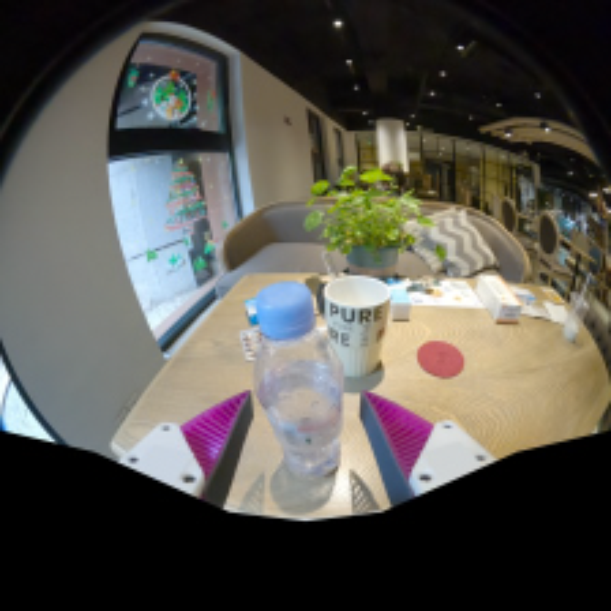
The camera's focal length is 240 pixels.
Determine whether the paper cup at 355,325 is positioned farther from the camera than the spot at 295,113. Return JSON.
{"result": false}

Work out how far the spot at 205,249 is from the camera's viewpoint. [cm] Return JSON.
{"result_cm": 143.3}

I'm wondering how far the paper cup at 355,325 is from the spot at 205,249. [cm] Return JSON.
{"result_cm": 140.2}

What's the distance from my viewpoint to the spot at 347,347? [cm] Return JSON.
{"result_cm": 31.7}

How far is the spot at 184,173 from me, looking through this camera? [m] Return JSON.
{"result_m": 1.113}

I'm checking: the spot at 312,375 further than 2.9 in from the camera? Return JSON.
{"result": true}

